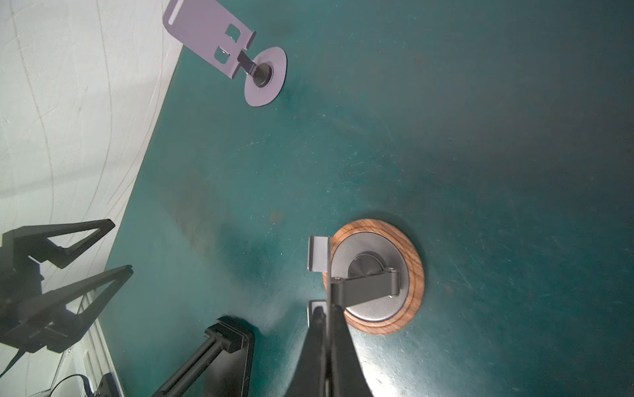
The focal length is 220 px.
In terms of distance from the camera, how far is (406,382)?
0.622 ft

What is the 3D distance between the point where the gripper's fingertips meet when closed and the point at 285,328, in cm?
19.6

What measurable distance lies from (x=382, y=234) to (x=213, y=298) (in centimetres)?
27.4

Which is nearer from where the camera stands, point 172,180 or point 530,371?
point 530,371

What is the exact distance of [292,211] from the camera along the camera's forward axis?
0.28m

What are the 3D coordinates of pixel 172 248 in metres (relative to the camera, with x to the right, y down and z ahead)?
(-0.279, 0.095, 0.403)

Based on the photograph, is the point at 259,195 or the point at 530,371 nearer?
the point at 530,371

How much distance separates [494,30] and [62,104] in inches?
26.12

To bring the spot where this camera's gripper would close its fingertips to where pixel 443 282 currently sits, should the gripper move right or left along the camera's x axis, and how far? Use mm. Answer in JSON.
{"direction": "right", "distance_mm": 99}

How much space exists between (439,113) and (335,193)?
0.412 ft

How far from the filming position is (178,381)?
0.756ft

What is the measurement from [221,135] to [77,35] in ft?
0.97

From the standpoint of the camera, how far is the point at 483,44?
198mm

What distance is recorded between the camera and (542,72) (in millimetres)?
174

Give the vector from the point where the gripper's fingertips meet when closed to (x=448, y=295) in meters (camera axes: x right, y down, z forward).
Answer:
(0.102, 0.029, 0.089)

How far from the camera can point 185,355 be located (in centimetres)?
33.7

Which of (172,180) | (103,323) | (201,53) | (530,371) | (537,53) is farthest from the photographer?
(103,323)

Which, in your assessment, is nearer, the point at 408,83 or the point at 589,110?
the point at 589,110

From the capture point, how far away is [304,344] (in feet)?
0.23

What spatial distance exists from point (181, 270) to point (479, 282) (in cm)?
42.3

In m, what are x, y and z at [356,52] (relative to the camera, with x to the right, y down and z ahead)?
(0.036, -0.157, 0.266)

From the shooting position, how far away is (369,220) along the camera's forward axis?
0.21 meters

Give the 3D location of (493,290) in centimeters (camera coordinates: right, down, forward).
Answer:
(12.7, 7.0, 17.0)

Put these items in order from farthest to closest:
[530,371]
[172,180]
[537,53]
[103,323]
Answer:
[103,323] → [172,180] → [537,53] → [530,371]

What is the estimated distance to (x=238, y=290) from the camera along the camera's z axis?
0.997 ft

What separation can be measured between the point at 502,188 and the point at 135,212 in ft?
2.16

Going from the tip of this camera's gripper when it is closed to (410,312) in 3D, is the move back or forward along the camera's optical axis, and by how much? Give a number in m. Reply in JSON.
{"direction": "forward", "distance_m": 0.087}
